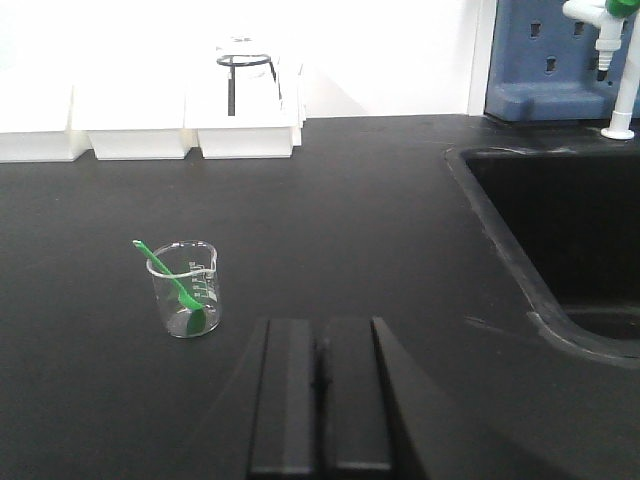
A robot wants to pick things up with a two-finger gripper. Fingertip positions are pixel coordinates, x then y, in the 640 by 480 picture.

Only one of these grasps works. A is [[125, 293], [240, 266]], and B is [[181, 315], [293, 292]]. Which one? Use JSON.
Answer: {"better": "A", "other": "finger_hits_object"}

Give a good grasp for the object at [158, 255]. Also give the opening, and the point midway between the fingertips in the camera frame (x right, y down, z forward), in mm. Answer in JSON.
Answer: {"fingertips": [[129, 281], [232, 259]], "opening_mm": 74, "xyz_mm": [-100, 34, 366]}

